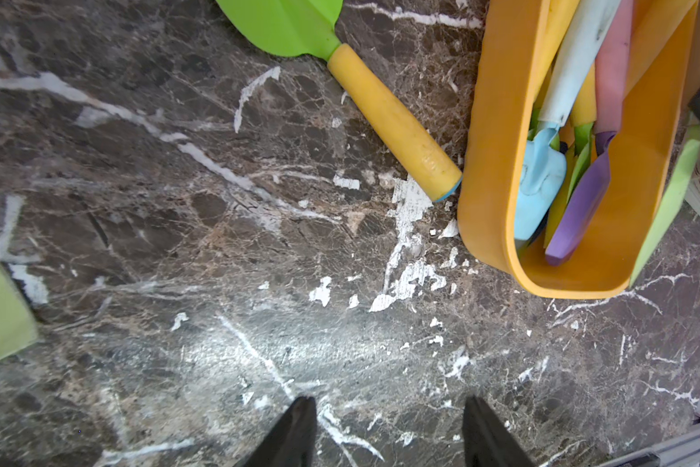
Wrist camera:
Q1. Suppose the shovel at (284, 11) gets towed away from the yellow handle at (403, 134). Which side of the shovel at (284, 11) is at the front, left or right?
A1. left

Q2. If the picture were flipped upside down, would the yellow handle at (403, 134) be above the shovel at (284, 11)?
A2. yes

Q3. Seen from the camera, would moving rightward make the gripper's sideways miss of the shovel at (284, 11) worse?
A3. yes

